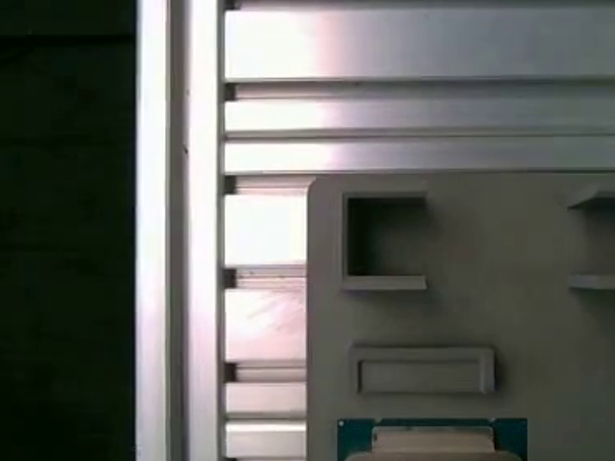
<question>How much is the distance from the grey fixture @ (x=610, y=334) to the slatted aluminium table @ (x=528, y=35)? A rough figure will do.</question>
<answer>roughly 13 centimeters</answer>
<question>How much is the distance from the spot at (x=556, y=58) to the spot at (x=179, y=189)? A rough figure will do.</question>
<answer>roughly 17 centimeters</answer>
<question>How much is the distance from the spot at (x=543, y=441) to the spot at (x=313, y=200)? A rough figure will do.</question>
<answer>roughly 14 centimeters</answer>
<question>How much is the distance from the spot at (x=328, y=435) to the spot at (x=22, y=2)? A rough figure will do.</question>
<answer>roughly 118 centimeters</answer>
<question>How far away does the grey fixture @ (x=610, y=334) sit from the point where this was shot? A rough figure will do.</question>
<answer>Roughly 26 centimeters from the viewpoint.</answer>
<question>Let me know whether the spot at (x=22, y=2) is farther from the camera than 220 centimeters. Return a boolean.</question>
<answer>False</answer>
